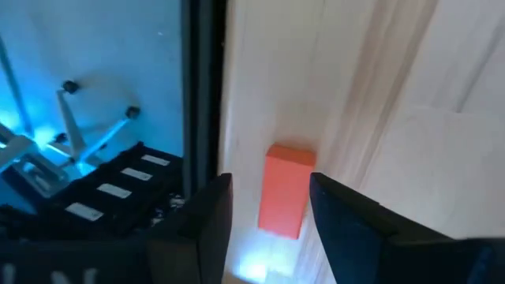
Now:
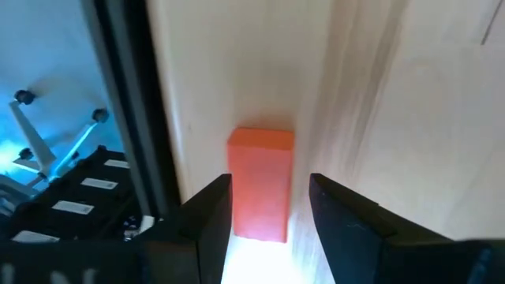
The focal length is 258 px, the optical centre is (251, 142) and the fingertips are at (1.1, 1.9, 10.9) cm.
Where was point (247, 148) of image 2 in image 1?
[280, 161]
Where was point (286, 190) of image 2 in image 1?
[305, 195]
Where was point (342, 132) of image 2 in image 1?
[353, 158]
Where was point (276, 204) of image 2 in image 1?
[296, 206]
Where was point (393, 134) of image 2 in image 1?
[391, 165]
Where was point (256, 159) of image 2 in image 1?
[286, 169]
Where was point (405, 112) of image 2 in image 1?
[401, 150]
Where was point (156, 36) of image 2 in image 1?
[226, 73]
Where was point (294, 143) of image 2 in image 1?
[316, 161]
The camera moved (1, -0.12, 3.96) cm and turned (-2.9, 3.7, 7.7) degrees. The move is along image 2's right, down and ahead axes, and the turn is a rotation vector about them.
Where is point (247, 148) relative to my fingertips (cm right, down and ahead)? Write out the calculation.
Match in image 1: (280, 161)
Lens distortion: small
Corrected for the turn = (280, 161) rotated by (2.9, -3.7, -7.7) degrees = (265, 145)
Disparity in x = 265 − 247 = 18 px
Pixels from centre = 265 − 251 = 14 px
Depth = (focal length × move right − pixels from centre × move ahead) ÷ disparity = (258 × 1 − 14 × 3.96) ÷ 18 = (258 − 55.44) ÷ 18 = 202.56 ÷ 18 = 11.3 cm
Right of the camera = (x − centre x) × depth ÷ focal length = (247 − 251) × 11.3 ÷ 258 = -0.2 cm
Down from the camera = (y − centre y) × depth ÷ focal length = (148 − 142) × 11.3 ÷ 258 = 0.3 cm
From the fingertips = (right, down, depth) − fingertips = (-0.2, 0.3, 11.3) − (1.1, 1.9, 10.9) = (-1.3, -1.6, 0.4) cm
Between the fingers? maybe
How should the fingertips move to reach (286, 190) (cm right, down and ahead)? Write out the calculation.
Match in image 1: (305, 195)
Lens distortion: small
Corrected for the turn = (305, 195) rotated by (2.9, -3.7, -7.7) degrees = (293, 175)
Disparity in y = 175 − 190 = -15 px
Pixels from centre = 175 − 142 = 33 px
Depth = (focal length × move down − pixels from centre × move ahead) ÷ disparity = (258 × (-0.12) − 33 × 3.96) ÷ (-15) = (-30.96 − 130.68) ÷ (-15) = -161.64 ÷ (-15) = 10.8 cm
Right of the camera = (x − centre x) × depth ÷ focal length = (286 − 251) × 10.8 ÷ 258 = 1.5 cm
Down from the camera = (y − centre y) × depth ÷ focal length = (190 − 142) × 10.8 ÷ 258 = 2.0 cm
From the fingertips = (right, down, depth) − fingertips = (1.5, 2.0, 10.8) − (1.1, 1.9, 10.9) = (0.4, 0.1, -0.1) cm
Between the fingers? yes
